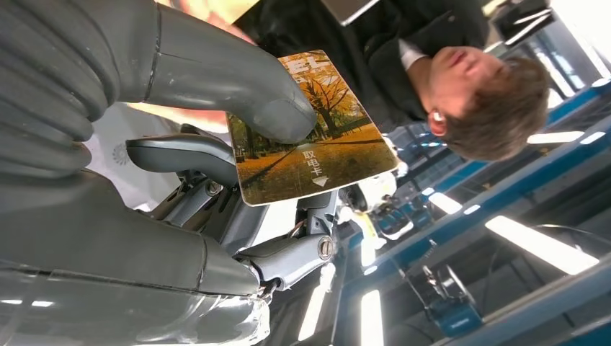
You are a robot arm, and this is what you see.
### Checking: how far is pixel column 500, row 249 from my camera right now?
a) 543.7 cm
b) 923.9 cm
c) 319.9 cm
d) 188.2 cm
c

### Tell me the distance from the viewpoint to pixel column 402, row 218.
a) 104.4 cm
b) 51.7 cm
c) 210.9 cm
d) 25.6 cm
c

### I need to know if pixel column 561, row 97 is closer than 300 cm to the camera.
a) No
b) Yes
a

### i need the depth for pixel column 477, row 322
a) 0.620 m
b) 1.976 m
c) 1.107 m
b

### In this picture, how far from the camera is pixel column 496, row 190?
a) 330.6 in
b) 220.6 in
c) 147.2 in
c

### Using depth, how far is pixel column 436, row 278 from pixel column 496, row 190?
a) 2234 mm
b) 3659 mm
a

